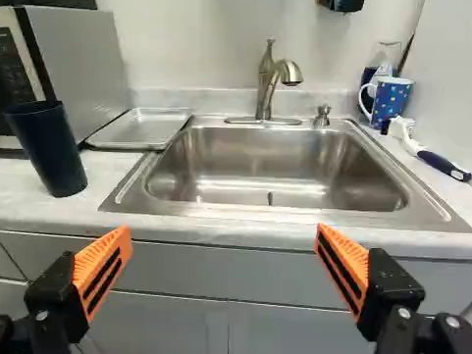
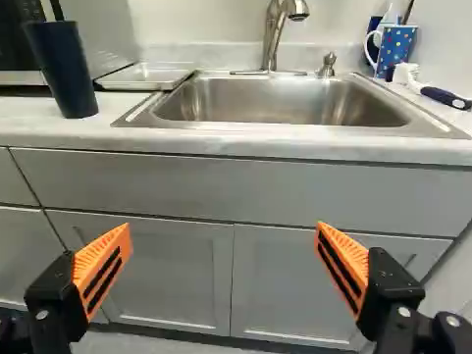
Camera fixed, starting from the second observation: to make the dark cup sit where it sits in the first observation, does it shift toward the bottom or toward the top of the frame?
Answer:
Toward the bottom
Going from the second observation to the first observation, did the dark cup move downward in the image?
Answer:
Yes
